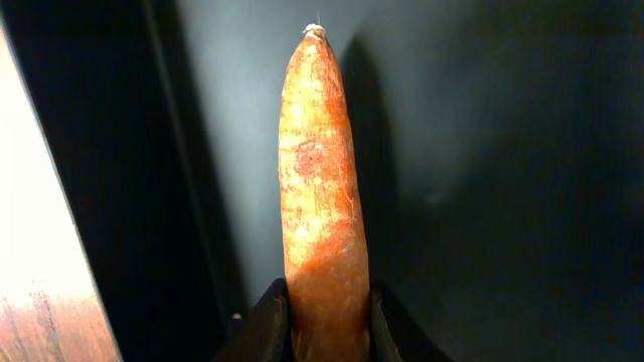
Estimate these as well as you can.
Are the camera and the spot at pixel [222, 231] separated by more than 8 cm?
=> Yes
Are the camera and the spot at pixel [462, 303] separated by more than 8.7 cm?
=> Yes
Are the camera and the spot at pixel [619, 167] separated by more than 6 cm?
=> Yes
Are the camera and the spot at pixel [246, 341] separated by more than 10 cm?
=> No
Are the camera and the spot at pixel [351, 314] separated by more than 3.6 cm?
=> Yes
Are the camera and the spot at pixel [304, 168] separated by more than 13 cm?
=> No
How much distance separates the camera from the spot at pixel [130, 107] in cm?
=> 9.6
